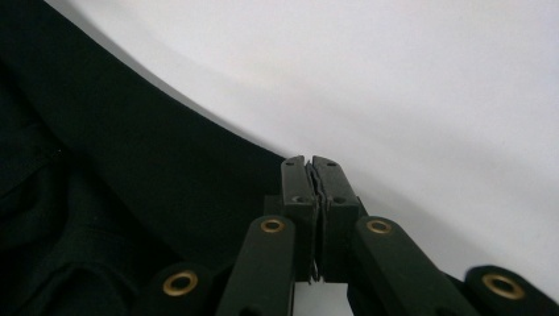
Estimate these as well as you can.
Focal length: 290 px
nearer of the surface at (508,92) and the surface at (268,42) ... surface at (508,92)
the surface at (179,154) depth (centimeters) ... 19.3
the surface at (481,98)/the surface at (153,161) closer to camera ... surface at (481,98)
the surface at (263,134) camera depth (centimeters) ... 18.0
